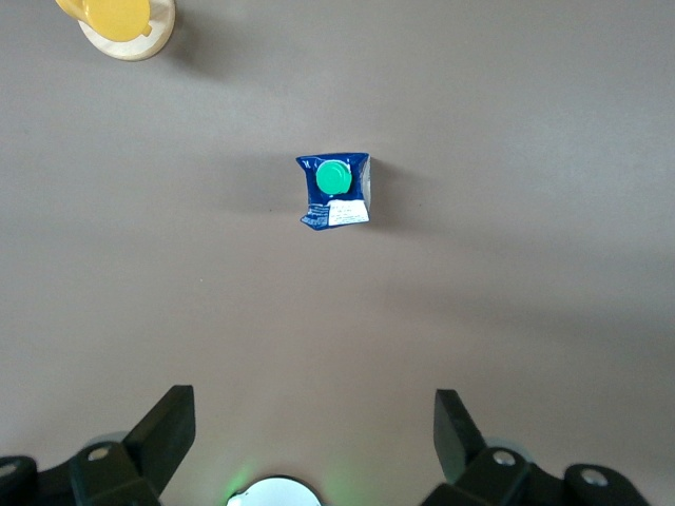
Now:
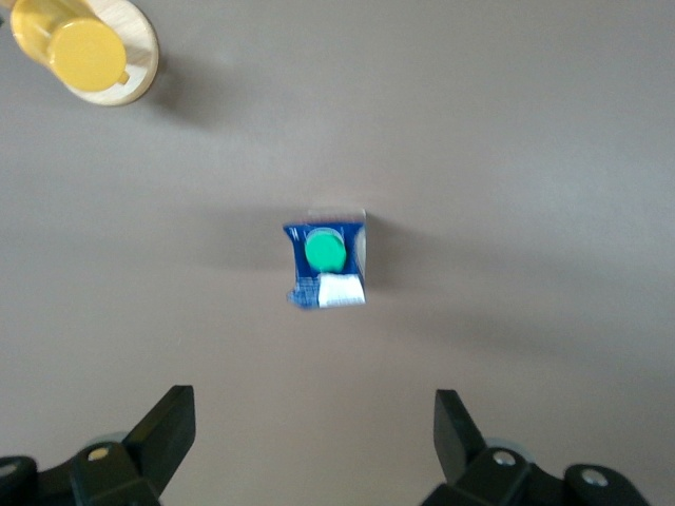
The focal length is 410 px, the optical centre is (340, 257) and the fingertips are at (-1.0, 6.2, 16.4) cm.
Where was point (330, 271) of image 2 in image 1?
[338, 196]
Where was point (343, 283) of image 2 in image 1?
[349, 206]
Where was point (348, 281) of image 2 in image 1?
[354, 205]
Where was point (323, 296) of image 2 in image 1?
[332, 218]
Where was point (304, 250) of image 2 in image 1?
[315, 179]
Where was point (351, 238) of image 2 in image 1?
[357, 168]
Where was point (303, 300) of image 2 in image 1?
[314, 224]
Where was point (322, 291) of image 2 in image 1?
[331, 215]
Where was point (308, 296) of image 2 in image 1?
[319, 221]
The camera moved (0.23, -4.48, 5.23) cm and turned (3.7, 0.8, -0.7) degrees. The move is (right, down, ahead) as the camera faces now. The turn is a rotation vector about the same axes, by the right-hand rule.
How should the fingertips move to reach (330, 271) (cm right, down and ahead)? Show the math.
Match in image 1: (338, 196)
Lens distortion: small
Corrected for the turn = (338, 196) rotated by (-3.7, -0.8, 0.7) degrees = (333, 223)
Disparity in y = 223 − 271 = -48 px
Pixels from centre = 223 − 257 = -34 px
Depth = (focal length × move down − pixels from centre × move ahead) / disparity = (410 × (-4.48) − (-34) × 5.23) / (-48) = (-1836.8 − (-177.82)) / (-48) = -1658.98 / (-48) = 34.6 cm
Right of the camera = (x − centre x) × depth / focal length = (330 − 340) × 34.6 / 410 = -0.8 cm
Down from the camera = (y − centre y) × depth / focal length = (271 − 257) × 34.6 / 410 = 1.2 cm
From the fingertips = (right, down, depth) − fingertips = (-0.8, 1.2, 34.6) − (-1.0, 6.2, 16.4) = (0.2, -5.0, 18.2) cm
Would closing now pinch that exact spot? no
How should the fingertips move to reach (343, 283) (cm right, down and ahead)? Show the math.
Match in image 1: (349, 206)
Lens distortion: small
Corrected for the turn = (349, 206) rotated by (-3.7, -0.8, 0.7) degrees = (344, 233)
Disparity in y = 233 − 283 = -50 px
Pixels from centre = 233 − 257 = -24 px
Depth = (focal length × move down − pixels from centre × move ahead) / disparity = (410 × (-4.48) − (-24) × 5.23) / (-50) = (-1836.8 − (-125.52)) / (-50) = -1711.28 / (-50) = 34.2 cm
Right of the camera = (x − centre x) × depth / focal length = (343 − 340) × 34.2 / 410 = 0.3 cm
Down from the camera = (y − centre y) × depth / focal length = (283 − 257) × 34.2 / 410 = 2.2 cm
From the fingertips = (right, down, depth) − fingertips = (0.3, 2.2, 34.2) − (-1.0, 6.2, 16.4) = (1.3, -4.0, 17.8) cm
Would closing now pinch that exact spot? no
